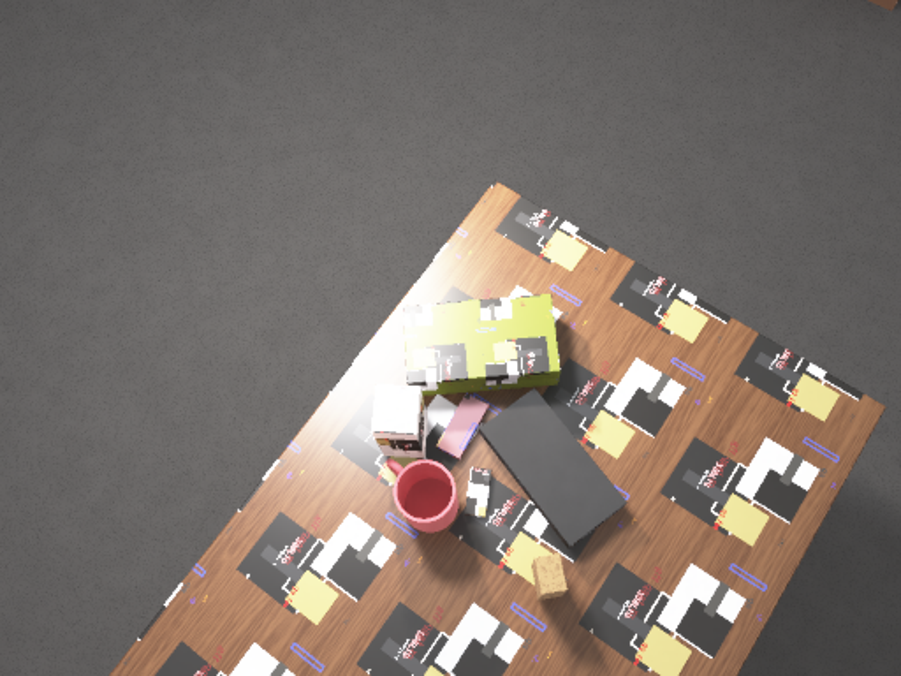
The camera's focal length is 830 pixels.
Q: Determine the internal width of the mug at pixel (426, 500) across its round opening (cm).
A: 7.1
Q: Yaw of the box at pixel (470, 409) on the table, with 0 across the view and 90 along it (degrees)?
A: 61
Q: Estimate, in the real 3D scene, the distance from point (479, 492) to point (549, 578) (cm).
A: 17.9
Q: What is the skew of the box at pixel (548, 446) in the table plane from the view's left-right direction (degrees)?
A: 54
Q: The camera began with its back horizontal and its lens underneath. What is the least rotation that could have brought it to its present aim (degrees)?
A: 21
